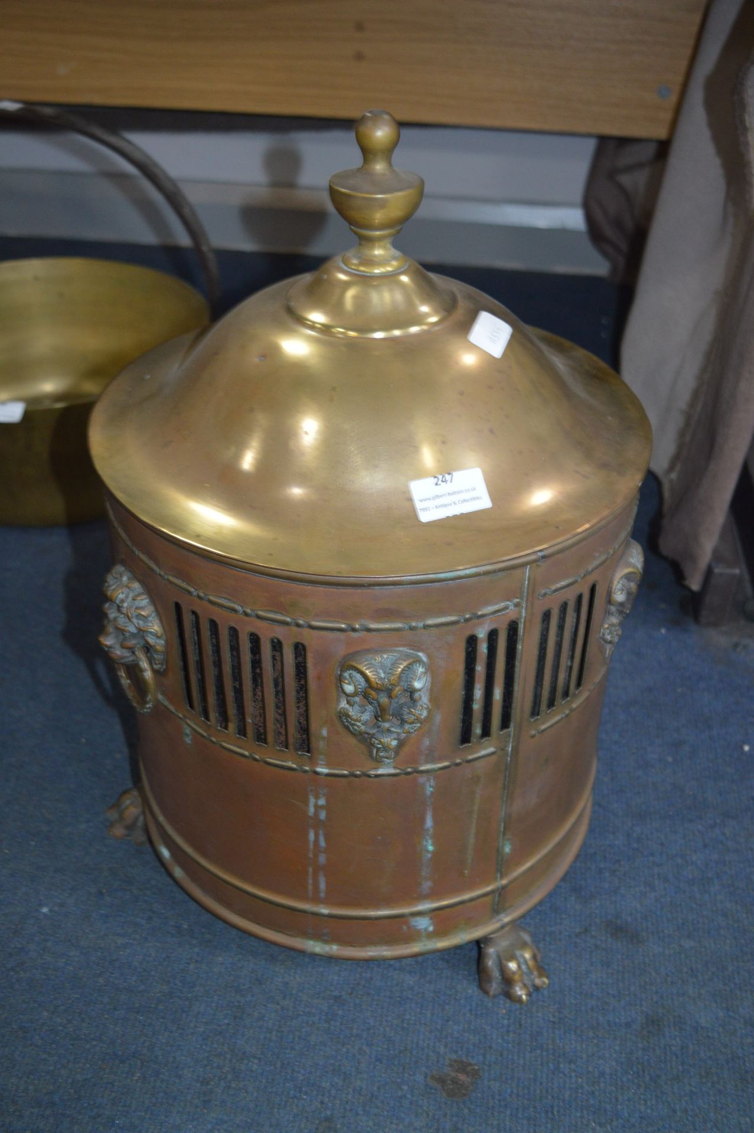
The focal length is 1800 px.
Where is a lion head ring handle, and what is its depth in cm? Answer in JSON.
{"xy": [133, 637], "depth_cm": 113.4}
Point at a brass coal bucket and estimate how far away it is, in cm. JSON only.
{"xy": [369, 601], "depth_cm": 104.4}
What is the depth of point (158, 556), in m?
1.097
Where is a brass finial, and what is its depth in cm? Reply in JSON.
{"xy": [375, 196], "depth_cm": 107.2}
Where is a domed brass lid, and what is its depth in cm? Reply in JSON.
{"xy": [368, 415], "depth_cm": 106.7}
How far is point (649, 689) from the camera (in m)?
1.542
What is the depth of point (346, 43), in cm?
142.4
